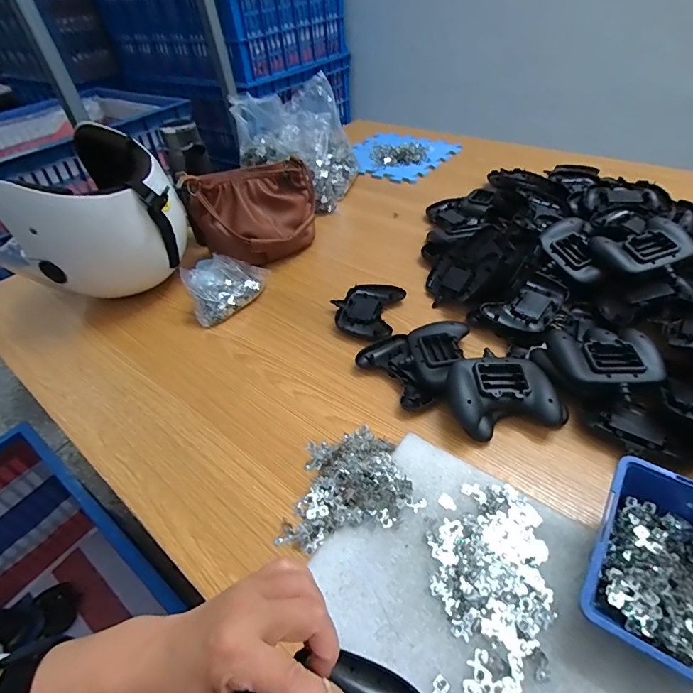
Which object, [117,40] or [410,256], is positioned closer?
[410,256]

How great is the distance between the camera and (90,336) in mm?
651

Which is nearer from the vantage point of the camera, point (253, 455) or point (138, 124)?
point (253, 455)

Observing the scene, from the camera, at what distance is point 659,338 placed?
49.5 centimetres

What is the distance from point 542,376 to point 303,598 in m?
0.358

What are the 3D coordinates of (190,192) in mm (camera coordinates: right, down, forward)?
(-259, -257, 680)

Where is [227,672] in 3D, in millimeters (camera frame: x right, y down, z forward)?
(-62, 171, 215)

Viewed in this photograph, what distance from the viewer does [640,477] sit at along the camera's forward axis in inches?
14.56

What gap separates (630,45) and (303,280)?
66.30 inches

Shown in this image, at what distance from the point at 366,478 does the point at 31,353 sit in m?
0.563

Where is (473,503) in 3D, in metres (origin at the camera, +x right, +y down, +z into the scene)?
(0.126, 0.155, 0.404)

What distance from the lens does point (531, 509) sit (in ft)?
1.288

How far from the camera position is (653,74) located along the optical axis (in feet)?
4.939

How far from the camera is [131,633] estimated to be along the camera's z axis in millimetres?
261

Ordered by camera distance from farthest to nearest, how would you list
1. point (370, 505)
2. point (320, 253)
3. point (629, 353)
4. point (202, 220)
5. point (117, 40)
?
point (117, 40), point (320, 253), point (202, 220), point (629, 353), point (370, 505)

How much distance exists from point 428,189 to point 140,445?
2.561 feet

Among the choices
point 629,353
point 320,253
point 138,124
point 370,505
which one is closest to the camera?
point 370,505

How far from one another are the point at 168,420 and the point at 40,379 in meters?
0.236

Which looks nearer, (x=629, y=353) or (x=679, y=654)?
(x=679, y=654)

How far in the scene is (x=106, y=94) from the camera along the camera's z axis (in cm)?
153.8

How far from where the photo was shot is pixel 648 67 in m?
1.501

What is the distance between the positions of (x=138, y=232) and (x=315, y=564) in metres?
0.526

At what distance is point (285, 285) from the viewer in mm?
718
